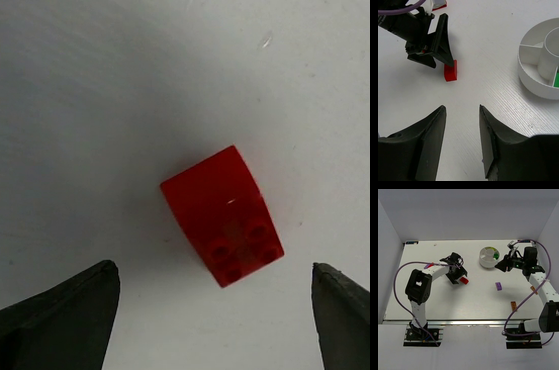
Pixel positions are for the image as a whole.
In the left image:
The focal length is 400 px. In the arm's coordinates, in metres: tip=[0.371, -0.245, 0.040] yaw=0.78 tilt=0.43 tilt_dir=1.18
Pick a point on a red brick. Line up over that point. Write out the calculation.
Red brick: pixel (223, 216)
Going straight down, the gripper lands at: (208, 261)
Offset right in the picture ≈ 0.008 m
Offset up in the picture ≈ 0.019 m
Picture right, in the arm's axes = (cos(yaw), sin(yaw)) = (cos(0.78), sin(0.78)) = (0.711, 0.703)
Picture up, in the arm's axes = (-sin(yaw), cos(yaw)) = (-0.703, 0.711)
Move = offset right × picture right + offset up × picture up = 0.008 × (0.711, 0.703) + 0.019 × (-0.703, 0.711) = (-0.008, 0.019) m
New position = tip + move = (0.371, -0.245) + (-0.008, 0.019) = (0.363, -0.226) m
Distance to move = √((-0.008)² + 0.019²) = 0.021 m
Lined up already (within 0.02 m)? 0.021 ≥ 0.02, so no
